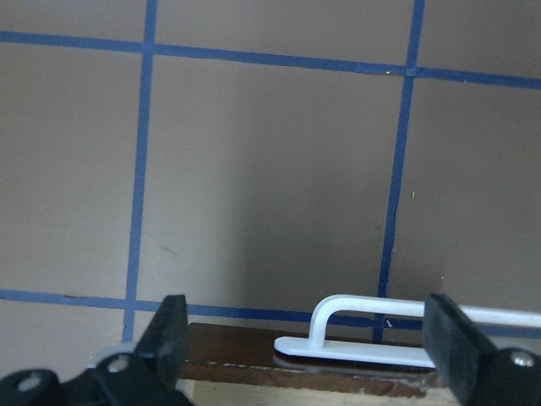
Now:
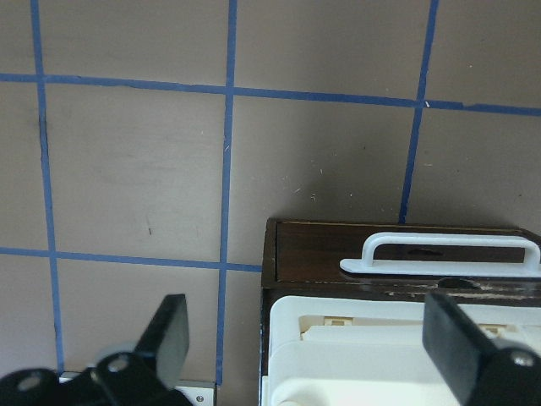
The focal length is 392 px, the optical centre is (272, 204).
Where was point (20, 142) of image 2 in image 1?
out of view
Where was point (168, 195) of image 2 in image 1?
out of view
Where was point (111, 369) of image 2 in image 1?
on the gripper
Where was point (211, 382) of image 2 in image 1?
out of view
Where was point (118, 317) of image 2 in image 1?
out of view
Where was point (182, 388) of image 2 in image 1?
out of view
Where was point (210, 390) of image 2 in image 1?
out of view
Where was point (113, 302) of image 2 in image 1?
out of view
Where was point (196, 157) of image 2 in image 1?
hidden
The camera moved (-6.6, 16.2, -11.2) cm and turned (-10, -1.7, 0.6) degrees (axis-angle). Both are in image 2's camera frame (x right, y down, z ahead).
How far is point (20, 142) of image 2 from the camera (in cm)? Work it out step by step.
Same point in image 1: out of view, so can't triangulate
Depth by eye ~ 51.0 cm
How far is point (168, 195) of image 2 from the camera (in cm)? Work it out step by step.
Same point in image 1: out of view, so can't triangulate
Depth by eye ~ 52.2 cm
